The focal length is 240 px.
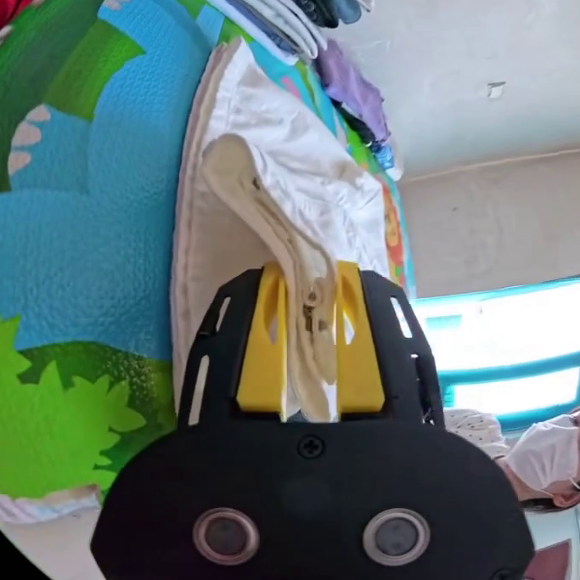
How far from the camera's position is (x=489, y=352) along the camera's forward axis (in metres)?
1.971

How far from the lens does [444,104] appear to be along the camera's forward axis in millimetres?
987

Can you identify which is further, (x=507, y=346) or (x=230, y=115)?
(x=507, y=346)

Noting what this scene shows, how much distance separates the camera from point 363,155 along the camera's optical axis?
86.8 centimetres

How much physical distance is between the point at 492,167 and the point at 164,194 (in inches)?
111.32

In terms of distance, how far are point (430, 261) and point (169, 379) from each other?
255.6cm

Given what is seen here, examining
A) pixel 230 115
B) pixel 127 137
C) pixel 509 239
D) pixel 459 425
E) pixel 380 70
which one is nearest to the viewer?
pixel 127 137

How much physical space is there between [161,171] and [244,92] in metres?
0.190

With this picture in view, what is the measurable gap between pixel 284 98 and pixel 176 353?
0.407 m

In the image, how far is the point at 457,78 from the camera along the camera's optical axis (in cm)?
75.2

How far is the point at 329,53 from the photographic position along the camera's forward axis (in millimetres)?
586

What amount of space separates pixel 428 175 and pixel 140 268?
8.929 ft

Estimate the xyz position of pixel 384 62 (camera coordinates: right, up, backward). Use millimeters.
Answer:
(434, 1100, -759)

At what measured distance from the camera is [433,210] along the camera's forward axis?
2098 mm

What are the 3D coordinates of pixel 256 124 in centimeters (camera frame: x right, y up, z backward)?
(-5.6, 23.7, -29.4)

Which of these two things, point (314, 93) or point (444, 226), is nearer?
point (314, 93)

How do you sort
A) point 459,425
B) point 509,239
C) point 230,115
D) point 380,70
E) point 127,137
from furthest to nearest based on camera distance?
point 509,239 → point 380,70 → point 459,425 → point 230,115 → point 127,137

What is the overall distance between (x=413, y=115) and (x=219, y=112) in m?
1.579

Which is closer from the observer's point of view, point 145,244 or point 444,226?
point 145,244

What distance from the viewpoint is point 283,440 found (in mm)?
53

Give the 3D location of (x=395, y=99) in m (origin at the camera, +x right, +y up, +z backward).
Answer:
(0.603, 1.114, -1.028)

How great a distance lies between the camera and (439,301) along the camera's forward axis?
2.228 metres

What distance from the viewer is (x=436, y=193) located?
2.054 meters
